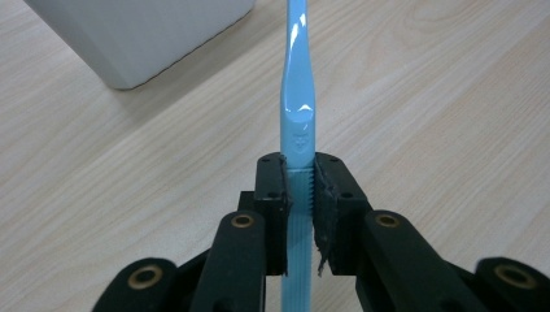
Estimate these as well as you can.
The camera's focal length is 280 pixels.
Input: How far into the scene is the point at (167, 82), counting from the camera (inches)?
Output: 8.6 inches
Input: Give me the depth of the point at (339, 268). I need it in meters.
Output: 0.076 meters
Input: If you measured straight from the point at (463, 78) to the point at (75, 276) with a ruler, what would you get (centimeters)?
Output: 29.3 centimeters
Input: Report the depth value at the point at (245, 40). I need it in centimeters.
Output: 23.3 centimeters
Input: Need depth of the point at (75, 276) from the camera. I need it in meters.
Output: 0.164 meters
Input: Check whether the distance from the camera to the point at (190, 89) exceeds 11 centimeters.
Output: Yes
